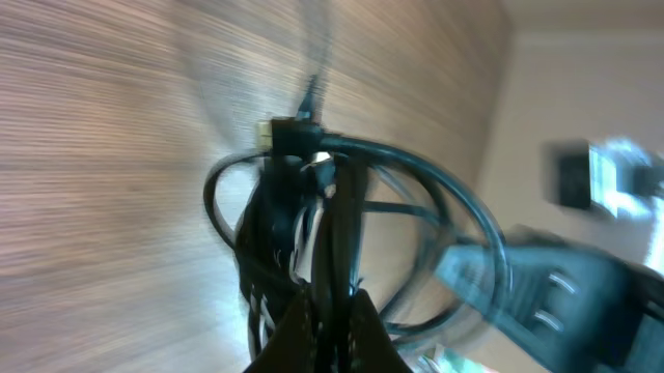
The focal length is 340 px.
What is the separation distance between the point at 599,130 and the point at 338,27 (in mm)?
643

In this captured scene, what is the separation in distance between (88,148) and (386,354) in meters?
0.190

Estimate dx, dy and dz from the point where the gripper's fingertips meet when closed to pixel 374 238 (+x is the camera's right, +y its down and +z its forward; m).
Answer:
(0.056, 0.035, 0.357)

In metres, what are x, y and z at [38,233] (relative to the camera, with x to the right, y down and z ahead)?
(-0.150, 0.024, 0.170)

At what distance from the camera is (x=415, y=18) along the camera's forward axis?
1.335 feet

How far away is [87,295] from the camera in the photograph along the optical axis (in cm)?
19.4

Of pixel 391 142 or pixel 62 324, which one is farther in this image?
pixel 391 142

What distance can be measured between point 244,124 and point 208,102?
0.034m

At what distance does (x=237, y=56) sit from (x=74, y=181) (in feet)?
0.417

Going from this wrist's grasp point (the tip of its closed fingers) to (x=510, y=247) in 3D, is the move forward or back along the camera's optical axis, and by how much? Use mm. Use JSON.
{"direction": "forward", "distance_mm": 84}

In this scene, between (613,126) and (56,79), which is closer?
(56,79)

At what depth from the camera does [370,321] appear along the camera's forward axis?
7.3cm

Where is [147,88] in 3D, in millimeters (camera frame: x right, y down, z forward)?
(-107, -58, 194)

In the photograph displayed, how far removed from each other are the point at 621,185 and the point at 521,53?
0.701 metres

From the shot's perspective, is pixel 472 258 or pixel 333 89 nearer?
pixel 472 258

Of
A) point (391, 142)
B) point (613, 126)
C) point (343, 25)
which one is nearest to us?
point (343, 25)

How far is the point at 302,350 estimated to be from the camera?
63 mm

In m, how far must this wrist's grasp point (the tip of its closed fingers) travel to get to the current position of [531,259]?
0.133

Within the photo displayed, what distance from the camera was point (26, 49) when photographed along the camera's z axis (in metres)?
0.151

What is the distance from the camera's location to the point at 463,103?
60.3 centimetres

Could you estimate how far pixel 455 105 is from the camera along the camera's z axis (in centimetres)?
57.8

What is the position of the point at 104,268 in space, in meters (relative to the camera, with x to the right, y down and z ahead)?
(-0.135, 0.048, 0.198)

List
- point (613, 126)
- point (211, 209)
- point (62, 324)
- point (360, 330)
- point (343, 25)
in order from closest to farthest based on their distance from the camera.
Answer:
point (360, 330) < point (62, 324) < point (211, 209) < point (343, 25) < point (613, 126)

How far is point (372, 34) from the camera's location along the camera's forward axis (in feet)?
1.143

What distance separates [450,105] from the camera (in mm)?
557

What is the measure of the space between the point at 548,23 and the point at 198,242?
0.783 meters

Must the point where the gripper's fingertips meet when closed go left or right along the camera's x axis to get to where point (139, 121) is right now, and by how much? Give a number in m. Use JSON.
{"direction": "left", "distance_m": 0.112}
